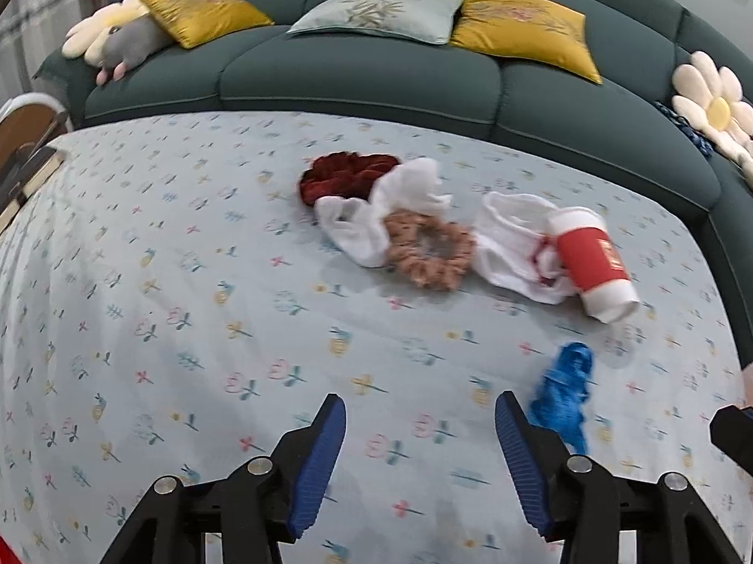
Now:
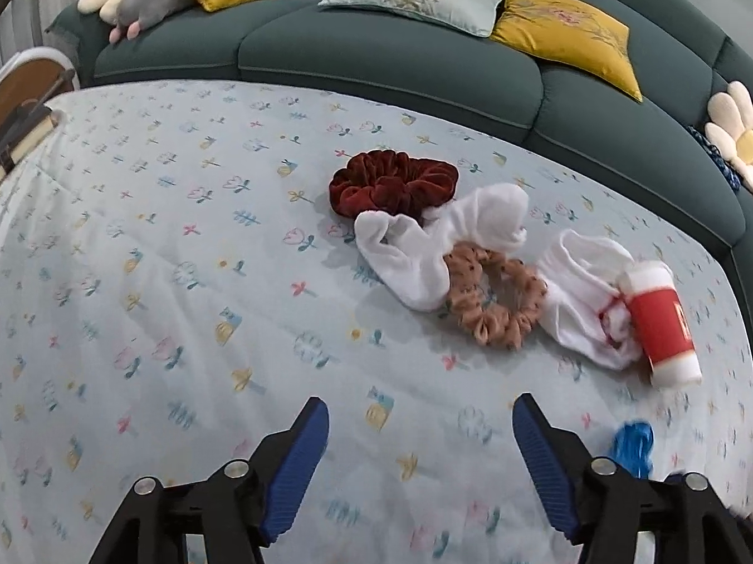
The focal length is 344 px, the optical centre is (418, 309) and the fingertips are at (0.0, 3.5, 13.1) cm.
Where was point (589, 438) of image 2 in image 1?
[530, 364]
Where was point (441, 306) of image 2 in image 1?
[387, 262]
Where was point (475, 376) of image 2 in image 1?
[418, 314]
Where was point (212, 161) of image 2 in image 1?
[206, 177]
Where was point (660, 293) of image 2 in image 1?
[581, 231]
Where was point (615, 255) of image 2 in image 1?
[539, 207]
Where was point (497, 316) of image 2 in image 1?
[431, 263]
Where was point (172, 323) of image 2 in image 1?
[181, 296]
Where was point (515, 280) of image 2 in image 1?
[450, 237]
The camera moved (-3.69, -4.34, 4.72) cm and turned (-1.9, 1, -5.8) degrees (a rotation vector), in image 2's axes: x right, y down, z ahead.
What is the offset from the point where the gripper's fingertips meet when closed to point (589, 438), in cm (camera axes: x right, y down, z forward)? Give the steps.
Same point in image 1: (530, 364)
Lens distortion: too large to triangulate
Depth ≈ 18.6 cm
Right of the camera ≈ 10.8 cm
Down from the camera ≈ 8.1 cm
From the fingertips = (right, down, depth) − fingertips = (10.8, 8.1, 18.6) − (0.0, 3.5, 13.1) = (10.8, 4.6, 5.5) cm
Would closing now pinch that exact spot? no
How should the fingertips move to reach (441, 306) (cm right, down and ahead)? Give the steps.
Same point in image 1: (387, 262)
Lens distortion: small
Corrected for the turn = (387, 262) rotated by (1.9, -1, 5.8) degrees = (386, 247)
Shift in y = 247 − 306 = -59 px
Pixels from centre = 247 − 309 = -62 px
Depth = (focal length × move down − pixels from centre × move ahead) / shift = (344 × (-4.34) − (-62) × 4.72) / (-59) = (-1492.96 − (-292.64)) / (-59) = -1200.32 / (-59) = 20.3 cm
Right of the camera = (x − centre x) × depth / focal length = (441 − 418) × 20.3 / 344 = 1.4 cm
Down from the camera = (y − centre y) × depth / focal length = (306 − 309) × 20.3 / 344 = -0.2 cm
From the fingertips = (right, down, depth) − fingertips = (1.4, -0.2, 20.3) − (0.0, 3.5, 13.1) = (1.4, -3.7, 7.2) cm
Would closing now pinch that exact spot? no
